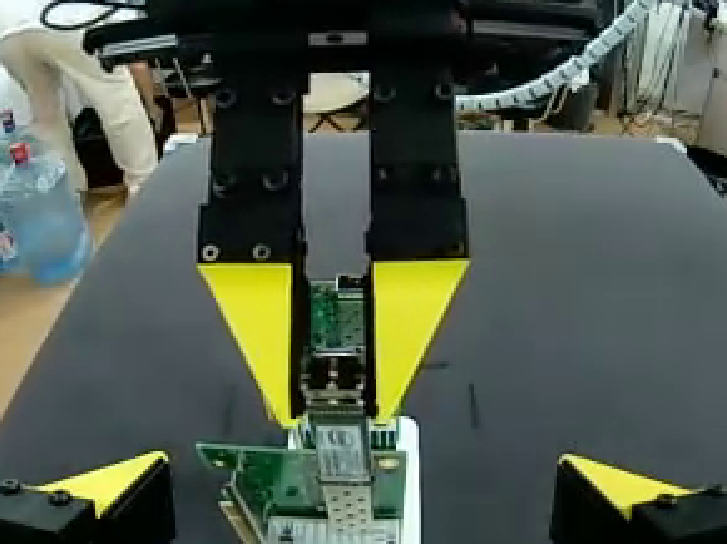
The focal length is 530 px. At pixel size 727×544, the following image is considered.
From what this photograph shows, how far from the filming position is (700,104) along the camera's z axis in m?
1.801

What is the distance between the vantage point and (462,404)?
34.0 centimetres

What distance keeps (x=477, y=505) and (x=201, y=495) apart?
0.545 feet

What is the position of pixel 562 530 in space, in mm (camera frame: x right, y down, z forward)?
(43, 56, 99)

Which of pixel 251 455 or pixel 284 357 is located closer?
pixel 284 357

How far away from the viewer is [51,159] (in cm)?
151.5

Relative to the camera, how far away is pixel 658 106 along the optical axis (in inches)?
94.57

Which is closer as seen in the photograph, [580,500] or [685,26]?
[580,500]

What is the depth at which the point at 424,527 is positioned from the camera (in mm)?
274

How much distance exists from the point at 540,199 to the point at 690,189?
0.672ft

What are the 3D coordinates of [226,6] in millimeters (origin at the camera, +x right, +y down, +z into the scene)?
(-34, -66, 115)

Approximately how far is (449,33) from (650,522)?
4.37 inches

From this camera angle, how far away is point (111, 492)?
8.5 cm

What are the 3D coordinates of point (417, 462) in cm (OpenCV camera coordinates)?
(3.3, 11.6, 30.6)

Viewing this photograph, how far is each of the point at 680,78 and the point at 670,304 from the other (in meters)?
2.110

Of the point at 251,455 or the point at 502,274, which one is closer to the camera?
the point at 251,455

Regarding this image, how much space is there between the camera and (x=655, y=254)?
449mm

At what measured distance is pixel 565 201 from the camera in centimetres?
52.1

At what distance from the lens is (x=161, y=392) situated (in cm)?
35.5

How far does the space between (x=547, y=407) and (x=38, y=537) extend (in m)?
0.327

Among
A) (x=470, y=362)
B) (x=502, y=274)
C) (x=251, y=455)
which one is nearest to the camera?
(x=251, y=455)

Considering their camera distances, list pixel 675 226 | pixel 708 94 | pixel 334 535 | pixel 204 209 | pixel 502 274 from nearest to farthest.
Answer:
1. pixel 204 209
2. pixel 334 535
3. pixel 502 274
4. pixel 675 226
5. pixel 708 94

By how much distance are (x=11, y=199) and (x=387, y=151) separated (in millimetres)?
1762
